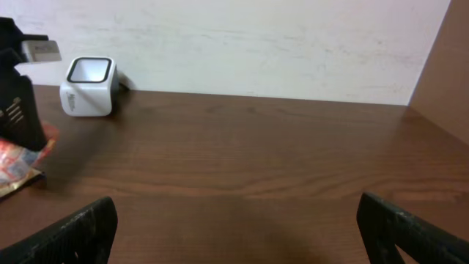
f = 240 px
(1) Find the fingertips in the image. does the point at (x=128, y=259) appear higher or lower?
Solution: Lower
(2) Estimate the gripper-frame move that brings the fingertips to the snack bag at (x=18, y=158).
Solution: 252 millimeters to the left / 73 millimeters down / 164 millimeters forward
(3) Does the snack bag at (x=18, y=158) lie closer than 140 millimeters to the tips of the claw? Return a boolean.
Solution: False
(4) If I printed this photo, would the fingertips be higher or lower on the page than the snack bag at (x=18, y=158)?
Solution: Lower
